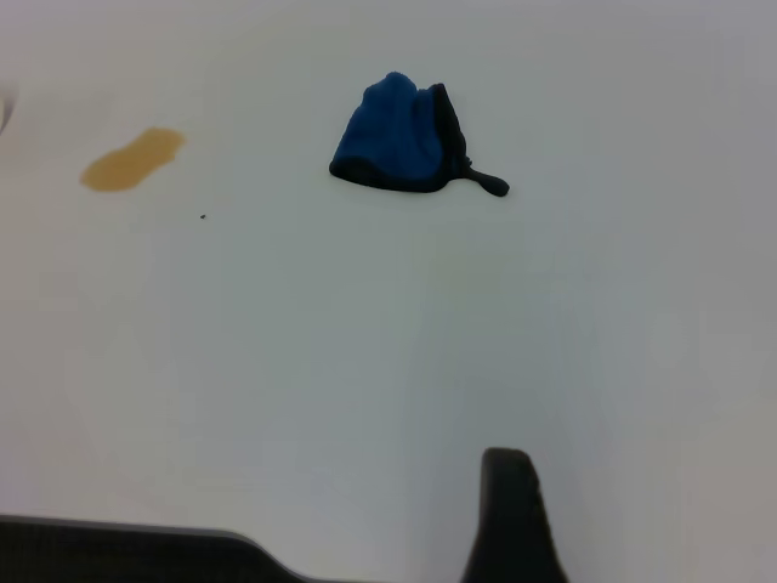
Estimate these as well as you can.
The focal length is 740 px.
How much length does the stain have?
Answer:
That's around 9.0 cm.
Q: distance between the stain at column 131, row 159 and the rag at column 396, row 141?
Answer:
Just about 22.6 cm.
